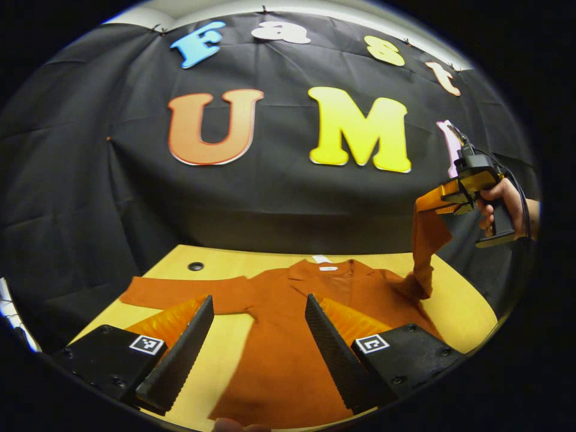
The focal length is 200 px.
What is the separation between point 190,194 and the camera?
541 millimetres

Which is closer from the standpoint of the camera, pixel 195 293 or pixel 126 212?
pixel 195 293

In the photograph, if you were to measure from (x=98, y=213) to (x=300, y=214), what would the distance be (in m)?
0.71

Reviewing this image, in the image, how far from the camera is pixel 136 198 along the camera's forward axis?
1.767 feet

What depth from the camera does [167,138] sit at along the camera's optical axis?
0.48 metres

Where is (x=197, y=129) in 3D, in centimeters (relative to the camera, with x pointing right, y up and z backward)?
(-26.5, 30.4, -48.1)

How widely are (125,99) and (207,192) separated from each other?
60.6 cm

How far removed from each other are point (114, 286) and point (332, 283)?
80.4 cm

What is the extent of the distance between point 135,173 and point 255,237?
1.646 ft

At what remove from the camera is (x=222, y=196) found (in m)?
0.55

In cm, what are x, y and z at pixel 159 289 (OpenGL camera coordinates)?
(-32.5, -21.8, -37.9)

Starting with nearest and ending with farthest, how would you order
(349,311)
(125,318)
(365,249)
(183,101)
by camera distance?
(349,311) → (125,318) → (183,101) → (365,249)

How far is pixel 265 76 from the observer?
44.6 cm

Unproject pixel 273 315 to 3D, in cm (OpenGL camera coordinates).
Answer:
(-2.2, -23.4, -34.7)

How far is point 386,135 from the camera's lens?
1.635 feet

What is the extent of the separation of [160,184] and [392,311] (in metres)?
0.79

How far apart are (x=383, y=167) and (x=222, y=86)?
0.58 meters

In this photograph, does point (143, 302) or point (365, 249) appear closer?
point (143, 302)

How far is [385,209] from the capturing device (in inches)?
22.64

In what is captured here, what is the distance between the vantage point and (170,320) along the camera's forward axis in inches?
3.34

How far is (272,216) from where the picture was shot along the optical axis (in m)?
0.57

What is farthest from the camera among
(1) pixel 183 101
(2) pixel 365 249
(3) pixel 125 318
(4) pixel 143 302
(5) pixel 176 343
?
(2) pixel 365 249

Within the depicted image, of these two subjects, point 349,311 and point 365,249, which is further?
point 365,249
